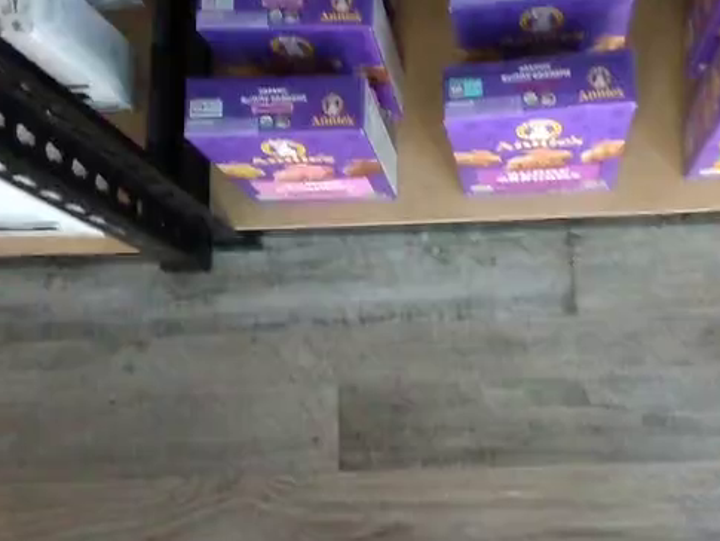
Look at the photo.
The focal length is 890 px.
pixel of the magenta-panel box = (539, 125)
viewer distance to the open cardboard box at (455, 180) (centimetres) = not in the image
can see the purple box = yes
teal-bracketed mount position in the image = no teal-bracketed mount visible
